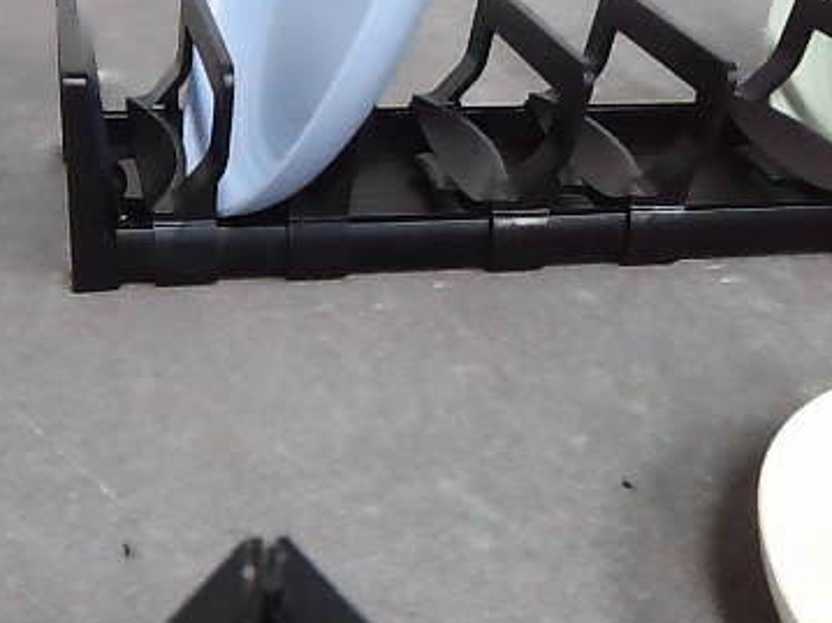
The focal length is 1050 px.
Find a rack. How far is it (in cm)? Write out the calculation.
Location: (555, 179)
Opposite edges: (517, 1), (530, 269)
Apparent size = √((530 - 517)² + (269 - 1)²) = 268 px
True size ≈ 11.2 cm
Depth = focal length · true size / apparent size = 1050 · 11.2 / 268 = 43.9 cm
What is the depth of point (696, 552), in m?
0.290
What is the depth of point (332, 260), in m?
0.389
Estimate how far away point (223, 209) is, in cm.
37.4
